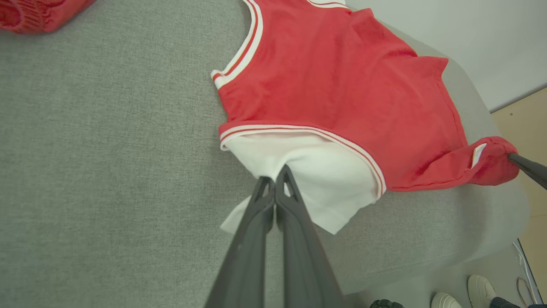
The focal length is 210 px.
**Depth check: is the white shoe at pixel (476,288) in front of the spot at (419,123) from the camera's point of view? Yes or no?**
No

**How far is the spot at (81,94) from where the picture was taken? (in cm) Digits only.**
15.0

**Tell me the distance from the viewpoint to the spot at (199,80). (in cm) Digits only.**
18.9

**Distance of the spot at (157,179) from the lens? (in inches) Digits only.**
6.2

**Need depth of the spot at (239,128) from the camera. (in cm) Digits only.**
15.3

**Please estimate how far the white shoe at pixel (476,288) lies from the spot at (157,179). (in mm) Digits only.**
1389

